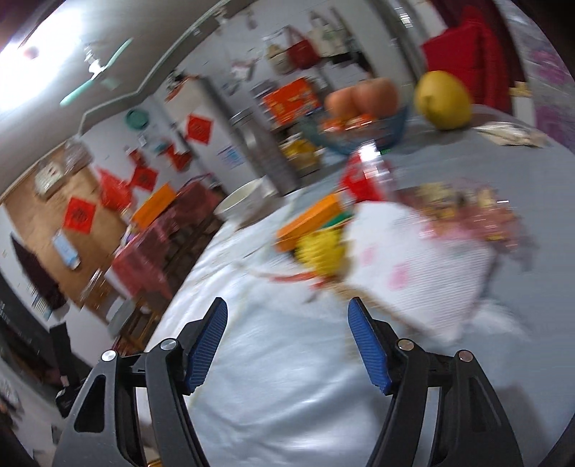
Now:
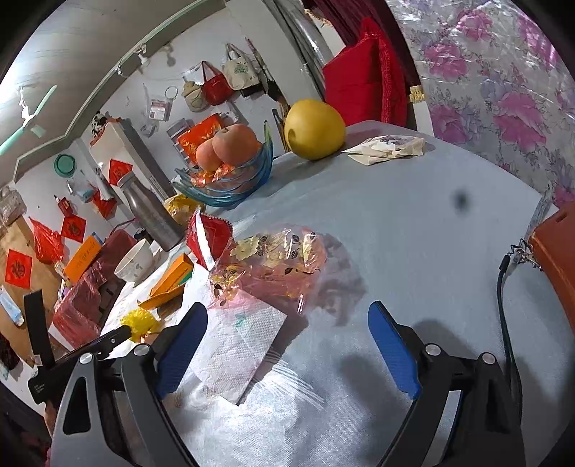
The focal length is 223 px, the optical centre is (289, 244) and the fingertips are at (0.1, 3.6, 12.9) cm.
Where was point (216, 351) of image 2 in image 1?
[435, 284]
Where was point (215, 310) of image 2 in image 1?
[427, 243]
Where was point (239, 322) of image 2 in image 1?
[459, 255]
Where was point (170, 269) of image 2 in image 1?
[314, 209]
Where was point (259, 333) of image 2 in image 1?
[478, 267]
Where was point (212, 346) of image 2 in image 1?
[430, 279]
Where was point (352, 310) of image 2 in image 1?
[534, 260]
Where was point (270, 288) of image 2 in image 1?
[479, 228]
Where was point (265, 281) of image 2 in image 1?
[471, 221]
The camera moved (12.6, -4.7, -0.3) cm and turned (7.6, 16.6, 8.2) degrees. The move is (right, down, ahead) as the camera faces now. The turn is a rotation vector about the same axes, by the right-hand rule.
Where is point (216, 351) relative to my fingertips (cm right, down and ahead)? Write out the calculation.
Same point in image 1: (435, 284)
Lens distortion: too large to triangulate
Depth ≈ 15.6 cm
Right of the camera ≈ -5.8 cm
Down from the camera ≈ 8.5 cm
Offset = (right, down, depth) − fingertips = (-5.8, 8.5, 15.6) − (0.1, 3.6, 12.9) = (-5.9, 4.9, 2.7) cm
Between the fingers? no
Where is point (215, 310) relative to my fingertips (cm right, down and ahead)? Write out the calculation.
Same point in image 1: (427, 243)
Lens distortion: too large to triangulate
Depth ≈ 17.4 cm
Right of the camera ≈ -6.2 cm
Down from the camera ≈ 5.5 cm
Offset = (right, down, depth) − fingertips = (-6.2, 5.5, 17.4) − (0.1, 3.6, 12.9) = (-6.3, 1.9, 4.5) cm
Between the fingers? no
